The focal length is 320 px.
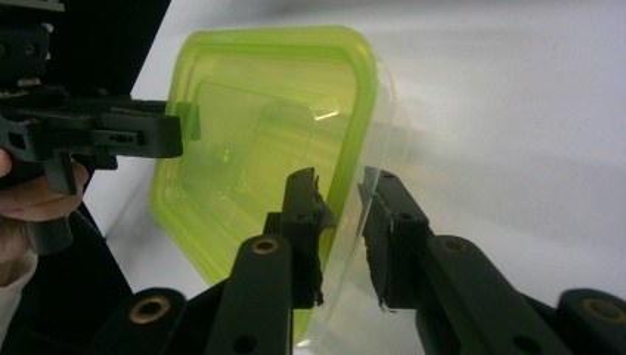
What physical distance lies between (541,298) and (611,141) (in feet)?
0.180

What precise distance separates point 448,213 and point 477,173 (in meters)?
0.019

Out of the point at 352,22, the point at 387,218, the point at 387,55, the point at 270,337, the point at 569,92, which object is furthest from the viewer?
the point at 352,22

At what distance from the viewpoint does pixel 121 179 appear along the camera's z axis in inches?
14.75

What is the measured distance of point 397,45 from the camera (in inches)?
6.61

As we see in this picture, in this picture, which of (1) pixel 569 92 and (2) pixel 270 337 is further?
(1) pixel 569 92

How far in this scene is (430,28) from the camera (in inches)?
6.21

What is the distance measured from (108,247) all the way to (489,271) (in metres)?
0.390

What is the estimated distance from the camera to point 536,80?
0.395 feet

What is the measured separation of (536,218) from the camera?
109mm

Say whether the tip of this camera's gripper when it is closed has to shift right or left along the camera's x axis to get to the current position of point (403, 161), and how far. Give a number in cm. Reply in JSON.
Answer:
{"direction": "right", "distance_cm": 3.3}

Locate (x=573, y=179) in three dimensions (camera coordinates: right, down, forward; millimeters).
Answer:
(86, 1, 105)

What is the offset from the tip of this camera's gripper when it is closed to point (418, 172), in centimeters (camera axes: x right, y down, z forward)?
(3.8, -0.9, 2.9)

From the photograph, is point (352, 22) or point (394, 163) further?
point (352, 22)

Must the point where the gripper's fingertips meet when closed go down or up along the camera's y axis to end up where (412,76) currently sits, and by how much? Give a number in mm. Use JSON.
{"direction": "up", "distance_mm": 56}

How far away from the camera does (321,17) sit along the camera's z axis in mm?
217

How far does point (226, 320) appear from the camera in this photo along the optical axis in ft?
0.161

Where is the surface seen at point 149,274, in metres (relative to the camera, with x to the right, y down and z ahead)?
(-0.138, 0.082, 0.271)

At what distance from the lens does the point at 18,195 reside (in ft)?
0.650

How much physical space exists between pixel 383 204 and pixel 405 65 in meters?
0.107

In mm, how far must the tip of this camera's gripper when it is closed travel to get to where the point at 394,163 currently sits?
49

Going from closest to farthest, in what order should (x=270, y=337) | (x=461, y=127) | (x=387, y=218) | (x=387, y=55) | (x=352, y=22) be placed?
(x=270, y=337) → (x=387, y=218) → (x=461, y=127) → (x=387, y=55) → (x=352, y=22)

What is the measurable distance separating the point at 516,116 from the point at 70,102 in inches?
9.65

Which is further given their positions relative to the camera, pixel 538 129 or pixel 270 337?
pixel 538 129

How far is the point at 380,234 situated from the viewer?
7.9 cm

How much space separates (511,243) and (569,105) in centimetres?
5.2

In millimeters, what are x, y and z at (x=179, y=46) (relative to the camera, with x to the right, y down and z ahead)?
(-156, -153, 375)
